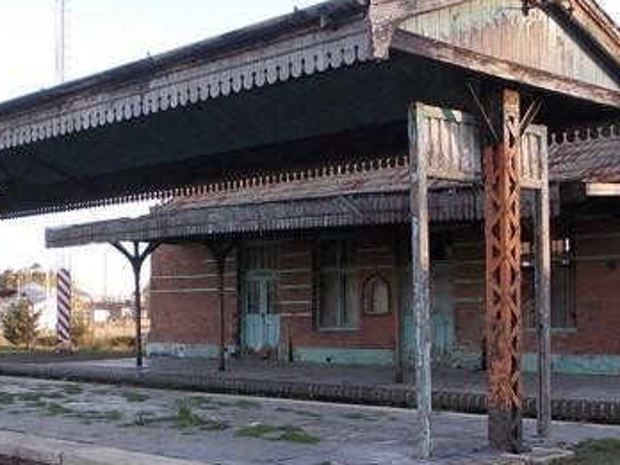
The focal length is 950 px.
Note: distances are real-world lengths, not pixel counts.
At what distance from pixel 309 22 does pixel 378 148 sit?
15.6 feet

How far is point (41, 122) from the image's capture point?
36.7ft

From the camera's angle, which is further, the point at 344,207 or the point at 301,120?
the point at 344,207

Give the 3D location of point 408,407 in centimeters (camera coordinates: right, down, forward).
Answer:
(155, 273, 1481)

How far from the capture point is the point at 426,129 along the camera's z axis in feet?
26.4

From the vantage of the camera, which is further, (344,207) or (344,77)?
(344,207)

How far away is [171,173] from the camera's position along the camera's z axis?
1473 cm

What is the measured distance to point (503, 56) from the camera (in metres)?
8.56

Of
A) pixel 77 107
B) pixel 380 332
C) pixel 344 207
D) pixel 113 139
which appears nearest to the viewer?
pixel 77 107

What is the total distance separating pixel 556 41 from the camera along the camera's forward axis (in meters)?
9.36

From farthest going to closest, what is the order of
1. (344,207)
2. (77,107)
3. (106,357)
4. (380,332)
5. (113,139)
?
(106,357)
(380,332)
(344,207)
(113,139)
(77,107)

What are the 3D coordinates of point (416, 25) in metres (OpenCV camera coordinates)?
(0.83, -1.62, 7.64)

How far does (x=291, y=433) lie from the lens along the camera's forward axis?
32.6 ft

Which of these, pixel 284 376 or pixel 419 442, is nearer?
pixel 419 442

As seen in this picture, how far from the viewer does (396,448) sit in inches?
350

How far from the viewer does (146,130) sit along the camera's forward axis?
12.6 m

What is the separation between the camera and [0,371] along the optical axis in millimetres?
21637

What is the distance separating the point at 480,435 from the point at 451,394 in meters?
4.62

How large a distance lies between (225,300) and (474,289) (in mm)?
8294

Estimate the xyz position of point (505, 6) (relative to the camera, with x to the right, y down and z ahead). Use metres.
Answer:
(1.74, -2.01, 8.65)

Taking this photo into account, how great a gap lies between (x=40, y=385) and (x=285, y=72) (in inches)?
416

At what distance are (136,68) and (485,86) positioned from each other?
11.2 ft

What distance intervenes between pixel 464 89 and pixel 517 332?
7.40 ft
